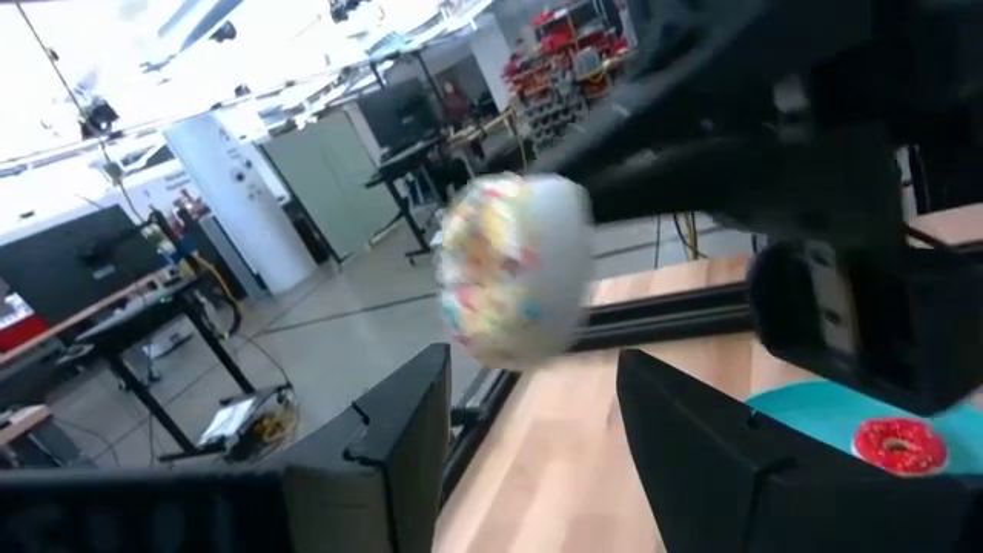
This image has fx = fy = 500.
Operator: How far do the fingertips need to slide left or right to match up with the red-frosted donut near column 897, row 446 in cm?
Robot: 24.7cm to the right
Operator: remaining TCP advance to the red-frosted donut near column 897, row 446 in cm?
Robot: 16.5cm
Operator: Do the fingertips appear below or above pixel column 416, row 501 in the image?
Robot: above
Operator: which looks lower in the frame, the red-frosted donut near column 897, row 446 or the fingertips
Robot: the red-frosted donut near column 897, row 446
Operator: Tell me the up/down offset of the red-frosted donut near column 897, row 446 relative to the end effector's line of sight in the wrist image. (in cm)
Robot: 15.2cm down
